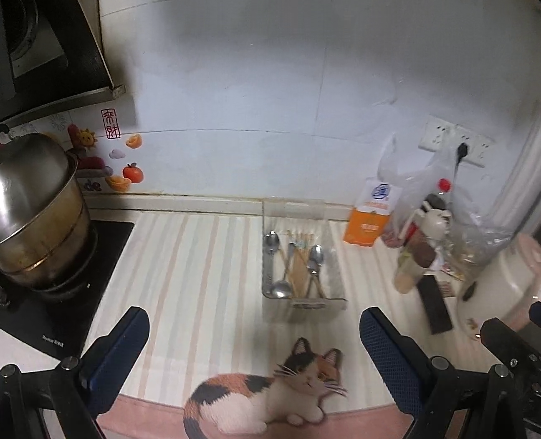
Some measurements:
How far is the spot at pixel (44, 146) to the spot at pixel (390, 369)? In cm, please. 56.1 cm
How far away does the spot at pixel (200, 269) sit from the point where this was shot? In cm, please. 53.8 cm
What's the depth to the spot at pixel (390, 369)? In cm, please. 8.1 cm
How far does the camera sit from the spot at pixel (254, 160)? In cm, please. 58.1 cm
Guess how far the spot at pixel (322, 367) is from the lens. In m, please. 0.398 m
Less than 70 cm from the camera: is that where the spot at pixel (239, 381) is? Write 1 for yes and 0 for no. 1
